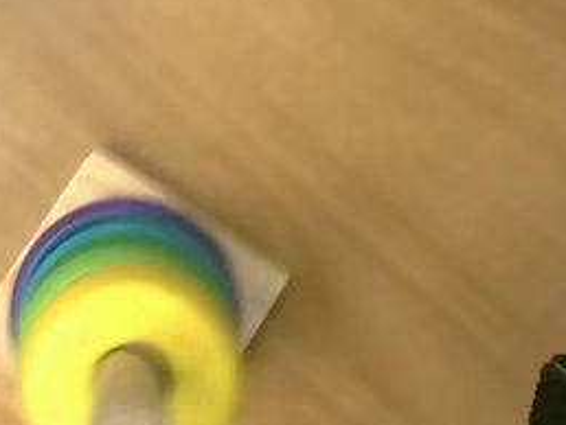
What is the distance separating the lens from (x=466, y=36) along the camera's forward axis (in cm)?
34.2

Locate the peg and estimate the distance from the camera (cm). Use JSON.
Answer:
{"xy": [130, 421], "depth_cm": 14.6}

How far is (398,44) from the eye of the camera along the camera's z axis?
336 millimetres

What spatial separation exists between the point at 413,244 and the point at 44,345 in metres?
0.19

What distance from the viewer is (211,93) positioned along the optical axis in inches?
12.72

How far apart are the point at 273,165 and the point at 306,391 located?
85 mm

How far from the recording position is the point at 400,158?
338mm

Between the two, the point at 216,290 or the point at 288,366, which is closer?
the point at 216,290

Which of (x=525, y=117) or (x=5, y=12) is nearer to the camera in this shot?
(x=5, y=12)

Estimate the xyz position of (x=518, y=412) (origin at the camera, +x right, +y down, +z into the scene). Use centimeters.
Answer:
(8.7, 7.4, 35.0)

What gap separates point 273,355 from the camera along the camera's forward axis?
33.1 centimetres

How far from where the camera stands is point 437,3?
1.112 feet

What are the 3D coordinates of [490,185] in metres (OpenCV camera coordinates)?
(0.078, -0.012, 0.345)

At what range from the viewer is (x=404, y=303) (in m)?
0.34

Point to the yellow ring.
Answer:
[55, 406]

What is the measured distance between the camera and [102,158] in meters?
0.30

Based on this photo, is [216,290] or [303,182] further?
[303,182]

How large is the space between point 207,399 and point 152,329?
1.9 centimetres

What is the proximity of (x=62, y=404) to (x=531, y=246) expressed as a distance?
222mm
